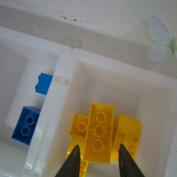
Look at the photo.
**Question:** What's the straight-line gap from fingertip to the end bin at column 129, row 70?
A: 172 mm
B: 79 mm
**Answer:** B

